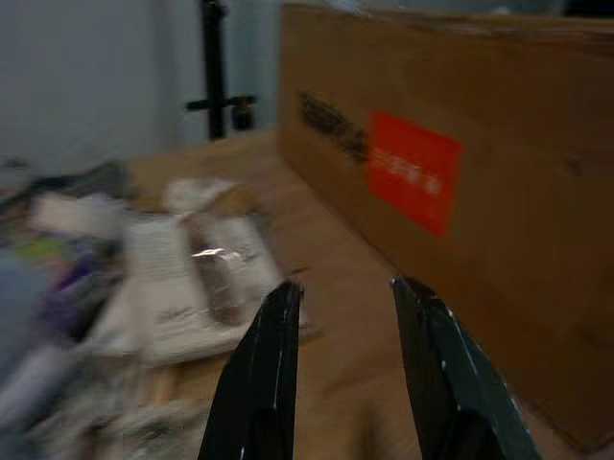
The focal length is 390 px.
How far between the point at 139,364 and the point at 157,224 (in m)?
0.102

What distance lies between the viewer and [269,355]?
75 mm

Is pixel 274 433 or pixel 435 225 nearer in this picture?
pixel 274 433

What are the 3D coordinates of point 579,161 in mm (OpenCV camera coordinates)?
(106, -26, 155)

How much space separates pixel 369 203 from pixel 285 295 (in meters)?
0.213

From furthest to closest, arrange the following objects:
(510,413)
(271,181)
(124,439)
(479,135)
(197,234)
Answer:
(271,181), (197,234), (479,135), (124,439), (510,413)

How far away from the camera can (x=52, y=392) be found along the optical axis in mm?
141

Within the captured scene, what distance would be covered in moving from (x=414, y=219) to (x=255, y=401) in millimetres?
206

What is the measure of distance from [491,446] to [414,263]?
207 mm

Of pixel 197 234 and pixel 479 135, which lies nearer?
pixel 479 135

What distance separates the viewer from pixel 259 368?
2.84 inches

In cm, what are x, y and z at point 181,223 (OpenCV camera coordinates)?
(-8.8, -0.2, 25.9)

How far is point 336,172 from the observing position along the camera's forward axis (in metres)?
0.336

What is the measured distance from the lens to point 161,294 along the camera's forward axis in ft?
0.686

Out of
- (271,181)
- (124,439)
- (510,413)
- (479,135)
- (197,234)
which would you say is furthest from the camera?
(271,181)

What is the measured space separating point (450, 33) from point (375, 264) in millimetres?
167

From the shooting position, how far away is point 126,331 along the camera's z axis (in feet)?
0.616

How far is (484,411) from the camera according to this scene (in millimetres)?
63

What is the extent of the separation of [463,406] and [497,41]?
0.172 m

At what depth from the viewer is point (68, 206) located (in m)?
0.246

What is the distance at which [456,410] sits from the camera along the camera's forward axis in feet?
0.210

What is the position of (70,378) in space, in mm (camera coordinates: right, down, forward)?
(-95, 59, 150)

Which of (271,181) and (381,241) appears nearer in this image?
(381,241)
